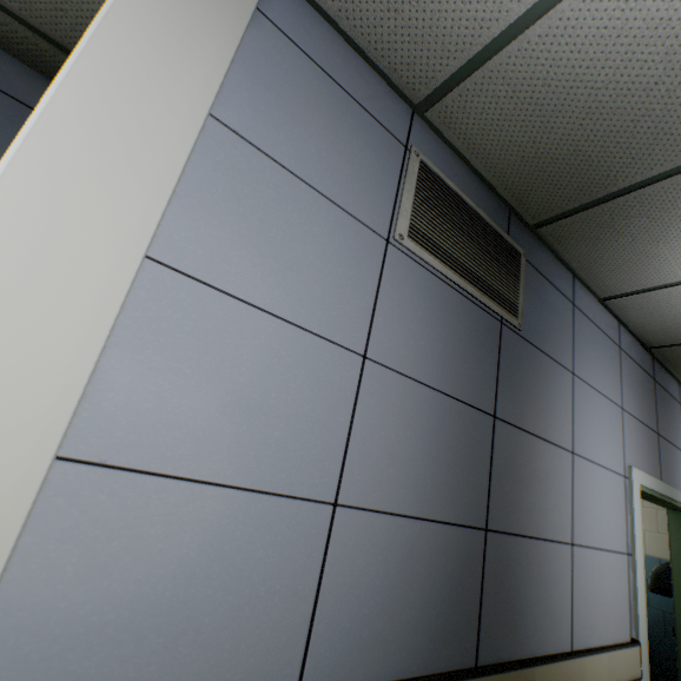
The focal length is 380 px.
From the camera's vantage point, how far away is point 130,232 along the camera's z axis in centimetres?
91

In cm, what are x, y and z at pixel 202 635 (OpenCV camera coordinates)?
(-32, 70, 88)

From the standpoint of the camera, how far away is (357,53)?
155 cm

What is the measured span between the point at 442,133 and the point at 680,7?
0.85 m

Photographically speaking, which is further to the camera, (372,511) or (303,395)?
(372,511)

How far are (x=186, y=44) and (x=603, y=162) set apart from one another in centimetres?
177

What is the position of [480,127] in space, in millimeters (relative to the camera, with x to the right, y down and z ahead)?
(634, -961, 1709)

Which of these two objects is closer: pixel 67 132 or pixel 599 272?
pixel 67 132

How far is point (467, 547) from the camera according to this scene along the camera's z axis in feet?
4.85

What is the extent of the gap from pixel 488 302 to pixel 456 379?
0.48 m

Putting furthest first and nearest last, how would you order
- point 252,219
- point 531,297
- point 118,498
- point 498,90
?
point 531,297, point 498,90, point 252,219, point 118,498

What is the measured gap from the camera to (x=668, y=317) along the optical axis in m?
2.73

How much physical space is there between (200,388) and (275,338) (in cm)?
26

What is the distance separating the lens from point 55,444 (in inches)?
30.0

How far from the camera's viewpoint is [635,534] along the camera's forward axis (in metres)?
2.45

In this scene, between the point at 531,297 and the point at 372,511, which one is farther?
the point at 531,297

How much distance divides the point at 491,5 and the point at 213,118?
40.5 inches

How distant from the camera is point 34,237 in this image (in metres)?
0.80

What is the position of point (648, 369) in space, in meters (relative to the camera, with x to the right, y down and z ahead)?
(2.73, 0.26, 3.26)

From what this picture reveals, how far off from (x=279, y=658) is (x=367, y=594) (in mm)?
310

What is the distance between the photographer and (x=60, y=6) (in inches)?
64.6

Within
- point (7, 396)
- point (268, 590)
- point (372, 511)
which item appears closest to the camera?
point (7, 396)

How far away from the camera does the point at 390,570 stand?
1236mm
